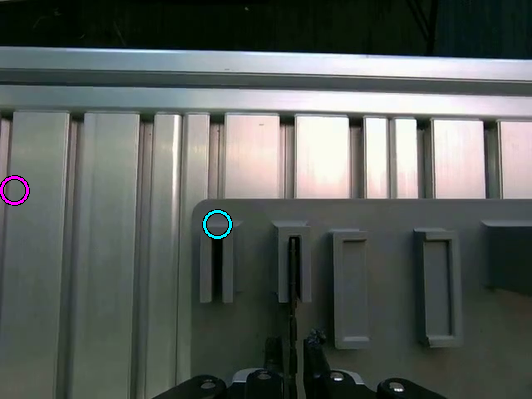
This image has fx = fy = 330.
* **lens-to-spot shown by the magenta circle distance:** 17.7cm.
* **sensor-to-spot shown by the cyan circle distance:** 17.4cm.
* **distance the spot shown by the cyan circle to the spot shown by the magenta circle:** 11.3cm.
